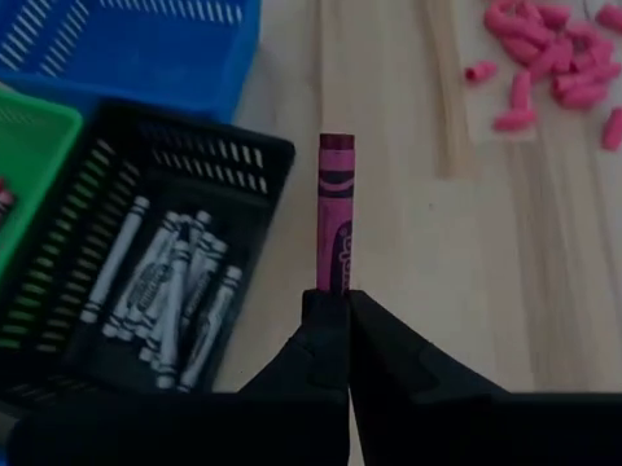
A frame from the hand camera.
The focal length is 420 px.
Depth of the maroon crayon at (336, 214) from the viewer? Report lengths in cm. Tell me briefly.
The camera sees the maroon crayon at (336, 214) at a depth of 10.1 cm.
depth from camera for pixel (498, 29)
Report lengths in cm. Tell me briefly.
The distance between the lens and pixel (498, 29) is 28.5 cm.
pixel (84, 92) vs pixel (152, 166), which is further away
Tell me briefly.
Comparing how far pixel (84, 92) and pixel (152, 166) are from the camera, the farther is pixel (152, 166).
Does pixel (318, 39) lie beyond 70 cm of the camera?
No
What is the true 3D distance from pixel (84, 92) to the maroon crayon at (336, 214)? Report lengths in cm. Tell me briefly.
The estimated distance from the maroon crayon at (336, 214) to pixel (84, 92) is 18.8 cm.
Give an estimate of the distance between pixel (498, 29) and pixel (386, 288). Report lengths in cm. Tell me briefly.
Measured point to point, pixel (498, 29) and pixel (386, 288) are 19.5 cm apart.
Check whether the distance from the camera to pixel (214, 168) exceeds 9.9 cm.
Yes
